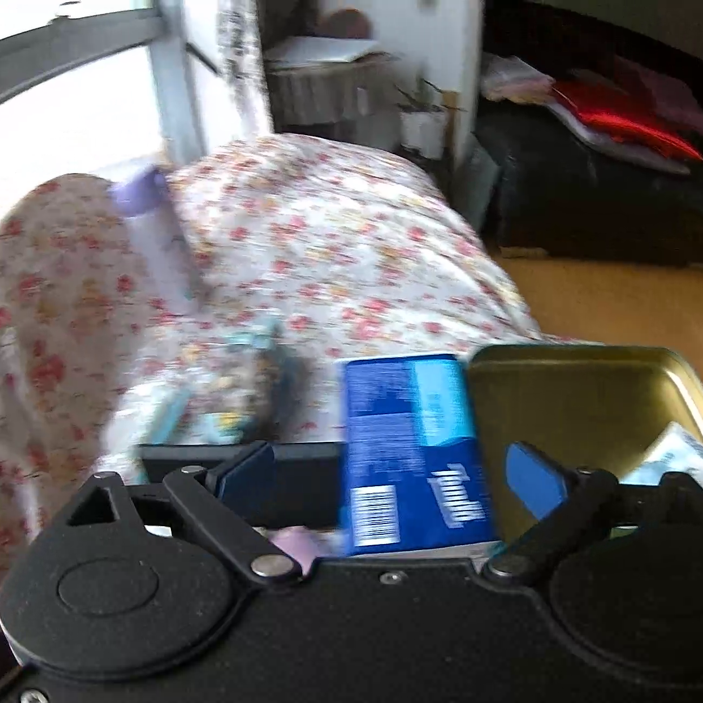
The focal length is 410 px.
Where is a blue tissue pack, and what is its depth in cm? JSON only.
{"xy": [415, 484], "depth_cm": 24.8}
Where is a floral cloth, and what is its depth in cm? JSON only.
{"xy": [336, 238], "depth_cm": 52.9}
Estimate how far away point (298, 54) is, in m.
0.751
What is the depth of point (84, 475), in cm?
29.4
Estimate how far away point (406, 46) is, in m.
0.932
